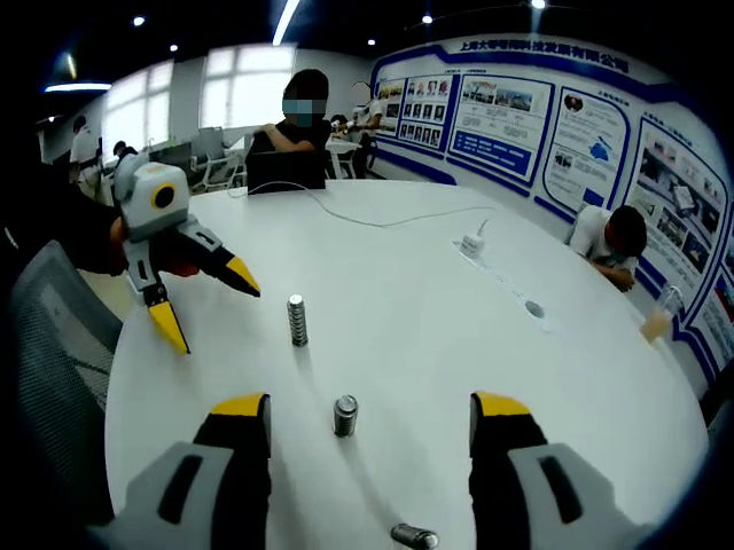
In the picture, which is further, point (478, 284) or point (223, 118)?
point (223, 118)

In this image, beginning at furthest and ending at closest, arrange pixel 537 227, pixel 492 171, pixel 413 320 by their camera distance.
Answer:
pixel 492 171 → pixel 537 227 → pixel 413 320

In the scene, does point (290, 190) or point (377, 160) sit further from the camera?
point (377, 160)

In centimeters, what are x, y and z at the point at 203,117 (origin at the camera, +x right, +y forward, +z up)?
(-286.5, 262.3, 283.2)

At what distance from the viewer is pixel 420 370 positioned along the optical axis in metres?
0.226

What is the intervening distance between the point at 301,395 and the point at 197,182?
4.460m

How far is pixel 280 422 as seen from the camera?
0.163 meters

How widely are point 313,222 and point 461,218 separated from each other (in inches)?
15.82

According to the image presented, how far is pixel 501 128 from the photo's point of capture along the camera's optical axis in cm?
172.7

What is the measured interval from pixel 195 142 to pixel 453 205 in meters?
4.160

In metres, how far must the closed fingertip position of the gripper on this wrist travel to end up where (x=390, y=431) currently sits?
0.077

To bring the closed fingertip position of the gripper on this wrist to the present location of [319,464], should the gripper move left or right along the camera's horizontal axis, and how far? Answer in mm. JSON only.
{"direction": "left", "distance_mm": 43}

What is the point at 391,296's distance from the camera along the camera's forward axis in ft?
1.028

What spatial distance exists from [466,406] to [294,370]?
0.166m

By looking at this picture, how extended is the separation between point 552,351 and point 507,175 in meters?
2.221

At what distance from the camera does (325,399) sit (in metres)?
0.188

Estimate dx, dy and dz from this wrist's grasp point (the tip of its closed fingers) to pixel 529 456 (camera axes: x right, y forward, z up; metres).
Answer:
(0.043, -0.080, 0.010)

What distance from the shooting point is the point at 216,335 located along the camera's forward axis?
218 millimetres

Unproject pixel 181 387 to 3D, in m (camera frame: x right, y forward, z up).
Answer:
(-0.179, 0.159, -0.099)

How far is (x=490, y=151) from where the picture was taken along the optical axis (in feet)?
6.415

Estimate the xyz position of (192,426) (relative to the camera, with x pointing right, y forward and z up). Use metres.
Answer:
(-0.152, 0.135, -0.122)

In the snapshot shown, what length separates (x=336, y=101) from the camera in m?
3.568

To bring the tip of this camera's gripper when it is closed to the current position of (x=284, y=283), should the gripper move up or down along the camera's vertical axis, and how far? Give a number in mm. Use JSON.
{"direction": "up", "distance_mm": 61}

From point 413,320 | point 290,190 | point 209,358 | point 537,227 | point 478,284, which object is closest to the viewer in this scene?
point 209,358

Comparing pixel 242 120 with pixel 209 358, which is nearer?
pixel 209 358

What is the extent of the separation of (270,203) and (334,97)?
4441mm

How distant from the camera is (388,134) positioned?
11.303 ft
